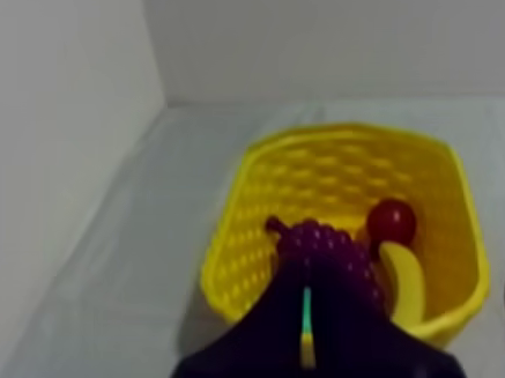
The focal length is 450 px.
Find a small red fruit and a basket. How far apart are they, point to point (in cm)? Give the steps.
Small red fruit: at (391, 221), depth ≈ 42.1 cm
Basket: at (254, 221), depth ≈ 41.0 cm
Gap across the image ≈ 12.9 cm
Depth gap = 42.1 - 41.0 = 1.1 cm
Straight-line distance = sqrt(gap across the image^2 + depth gap^2) = sqrt(12.9^2 + 1.1^2) = 12.9 cm
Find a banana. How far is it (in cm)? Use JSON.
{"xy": [406, 280], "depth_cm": 35.5}
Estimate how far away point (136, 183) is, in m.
0.612
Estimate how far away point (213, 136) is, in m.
0.683
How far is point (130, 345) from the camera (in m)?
0.385
